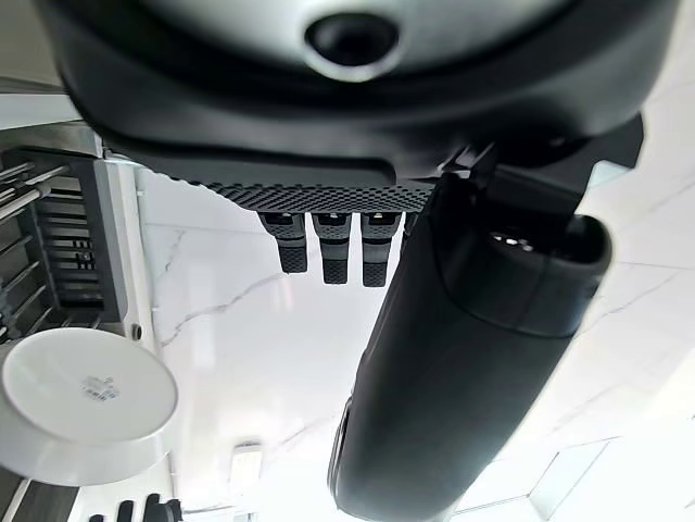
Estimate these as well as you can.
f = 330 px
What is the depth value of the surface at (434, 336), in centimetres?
6.4 centimetres

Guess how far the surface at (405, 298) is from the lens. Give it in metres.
0.067 metres

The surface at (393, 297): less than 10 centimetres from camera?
yes

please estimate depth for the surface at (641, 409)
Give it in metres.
1.114 metres

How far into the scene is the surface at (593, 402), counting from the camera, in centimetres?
106.6 centimetres

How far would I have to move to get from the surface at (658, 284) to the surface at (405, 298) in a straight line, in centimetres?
112.1 centimetres

